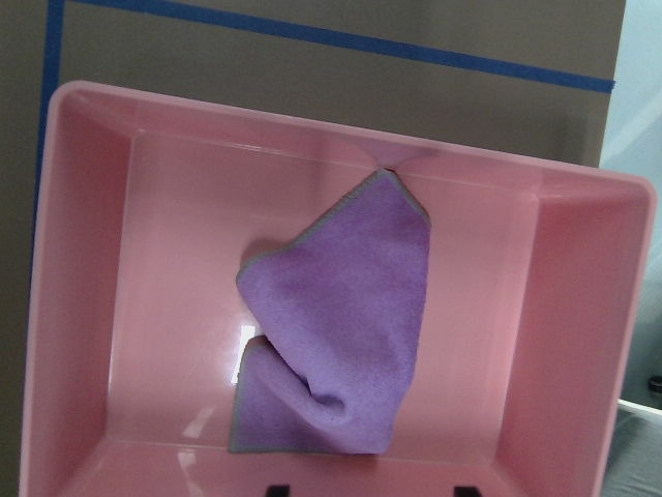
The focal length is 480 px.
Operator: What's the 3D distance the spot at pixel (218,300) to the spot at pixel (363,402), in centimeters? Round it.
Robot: ~12cm.
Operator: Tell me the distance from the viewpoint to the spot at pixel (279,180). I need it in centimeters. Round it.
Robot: ~34cm.
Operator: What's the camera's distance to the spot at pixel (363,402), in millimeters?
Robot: ~317mm.
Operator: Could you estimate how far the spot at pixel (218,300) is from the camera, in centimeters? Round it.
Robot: ~34cm.
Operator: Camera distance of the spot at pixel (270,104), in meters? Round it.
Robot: ~0.33m.
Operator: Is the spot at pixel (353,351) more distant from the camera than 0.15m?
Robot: Yes.
